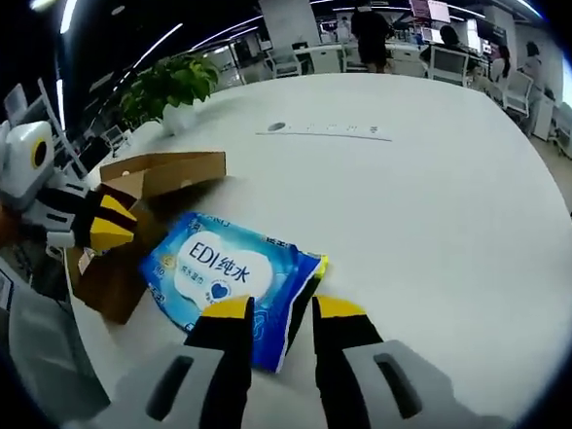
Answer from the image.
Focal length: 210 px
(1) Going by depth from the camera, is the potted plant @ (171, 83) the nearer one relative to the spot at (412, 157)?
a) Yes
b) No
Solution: b
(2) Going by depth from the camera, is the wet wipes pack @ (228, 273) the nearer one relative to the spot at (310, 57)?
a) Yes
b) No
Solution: a
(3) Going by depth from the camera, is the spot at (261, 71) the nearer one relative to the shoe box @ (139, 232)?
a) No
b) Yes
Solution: a
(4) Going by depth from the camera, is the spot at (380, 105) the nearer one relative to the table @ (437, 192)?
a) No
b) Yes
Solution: a
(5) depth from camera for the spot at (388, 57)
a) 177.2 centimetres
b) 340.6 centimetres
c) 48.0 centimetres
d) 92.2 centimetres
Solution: a
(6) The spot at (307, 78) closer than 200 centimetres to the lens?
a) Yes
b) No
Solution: a
